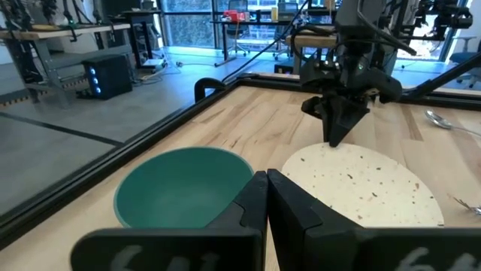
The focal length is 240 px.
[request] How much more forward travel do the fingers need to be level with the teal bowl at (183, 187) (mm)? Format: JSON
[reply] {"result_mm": 185}
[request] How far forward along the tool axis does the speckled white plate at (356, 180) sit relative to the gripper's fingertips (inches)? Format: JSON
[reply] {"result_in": 8.4}
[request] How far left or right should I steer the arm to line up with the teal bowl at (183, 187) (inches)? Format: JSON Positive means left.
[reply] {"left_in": 3.6}
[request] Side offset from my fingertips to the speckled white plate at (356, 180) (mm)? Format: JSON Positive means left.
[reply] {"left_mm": -155}
